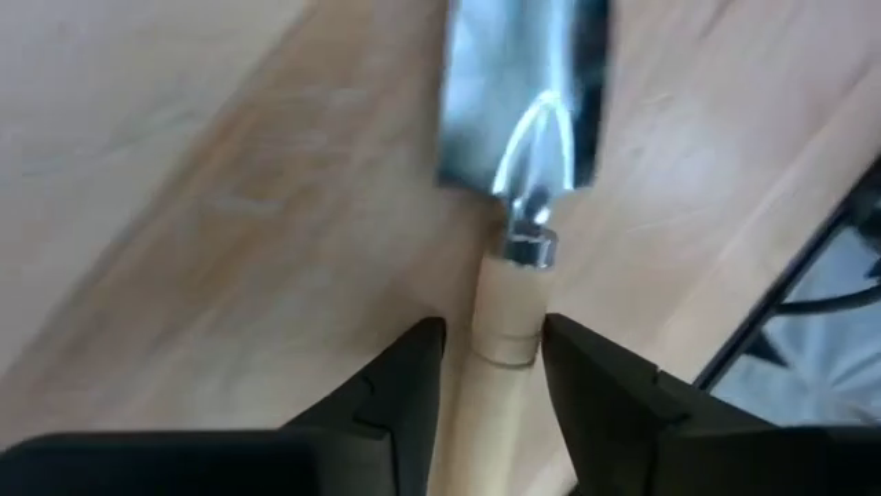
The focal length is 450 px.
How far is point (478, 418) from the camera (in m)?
0.096
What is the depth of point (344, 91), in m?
0.071
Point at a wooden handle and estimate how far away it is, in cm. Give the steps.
Location: (512, 284)
Opposite edges: (463, 374), (524, 385)
Size in pixels = √((524 - 463)² + (385 - 374)²) = 62 px
Physical size ≈ 1.3 cm
Depth = focal length × physical size / size in pixels = 450 × 1.3 / 62 = 9.4 cm
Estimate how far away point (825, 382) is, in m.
0.187
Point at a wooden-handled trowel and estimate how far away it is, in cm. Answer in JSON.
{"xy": [527, 46], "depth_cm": 7.7}
